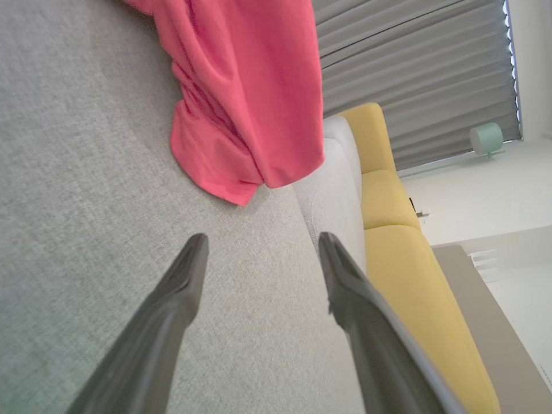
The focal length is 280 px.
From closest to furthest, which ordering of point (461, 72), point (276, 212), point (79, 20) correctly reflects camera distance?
point (79, 20), point (276, 212), point (461, 72)

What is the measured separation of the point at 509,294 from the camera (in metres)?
1.652

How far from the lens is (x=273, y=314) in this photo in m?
0.240

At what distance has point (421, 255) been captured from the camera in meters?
1.356

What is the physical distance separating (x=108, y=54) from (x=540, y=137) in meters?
4.200

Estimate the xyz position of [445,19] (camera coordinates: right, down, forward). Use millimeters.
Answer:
(1726, -1913, 2946)

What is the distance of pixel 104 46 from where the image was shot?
147mm

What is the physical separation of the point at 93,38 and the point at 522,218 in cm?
239.2

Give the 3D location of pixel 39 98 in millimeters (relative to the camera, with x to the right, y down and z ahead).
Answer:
(-98, -45, 110)

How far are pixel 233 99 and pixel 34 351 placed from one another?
0.148 m

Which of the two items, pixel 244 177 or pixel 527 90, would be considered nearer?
pixel 244 177

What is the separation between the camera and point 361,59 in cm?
322.8

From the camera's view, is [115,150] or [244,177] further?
[244,177]

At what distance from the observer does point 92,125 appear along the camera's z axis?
0.129 metres

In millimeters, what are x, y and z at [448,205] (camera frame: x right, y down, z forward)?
(1398, -11, 2332)

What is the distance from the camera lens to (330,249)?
9.5cm

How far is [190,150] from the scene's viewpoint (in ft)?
0.566

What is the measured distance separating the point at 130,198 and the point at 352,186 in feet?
4.244

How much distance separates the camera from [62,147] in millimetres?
114

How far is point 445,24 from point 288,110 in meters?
3.719

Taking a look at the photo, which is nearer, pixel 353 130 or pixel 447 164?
pixel 353 130

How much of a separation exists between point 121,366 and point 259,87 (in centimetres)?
18.1

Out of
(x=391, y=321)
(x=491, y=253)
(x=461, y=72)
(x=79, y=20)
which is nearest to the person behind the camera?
(x=391, y=321)
